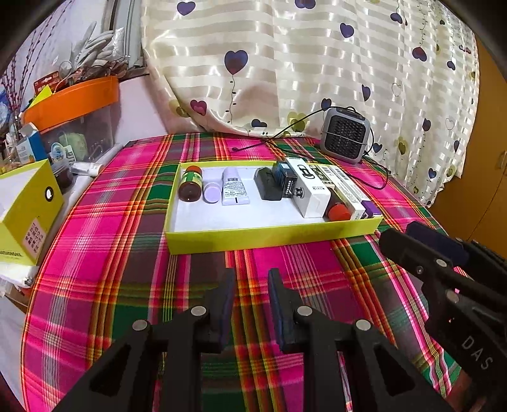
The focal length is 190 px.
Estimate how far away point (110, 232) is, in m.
0.205
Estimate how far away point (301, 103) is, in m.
0.476
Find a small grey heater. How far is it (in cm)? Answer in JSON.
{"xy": [345, 138], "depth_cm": 40.6}
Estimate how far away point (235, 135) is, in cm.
50.1
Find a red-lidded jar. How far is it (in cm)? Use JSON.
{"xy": [337, 209], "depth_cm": 23.5}
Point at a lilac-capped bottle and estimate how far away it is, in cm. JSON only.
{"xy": [211, 193], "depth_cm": 24.6}
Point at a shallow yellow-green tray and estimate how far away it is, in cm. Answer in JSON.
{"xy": [269, 238], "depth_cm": 20.3}
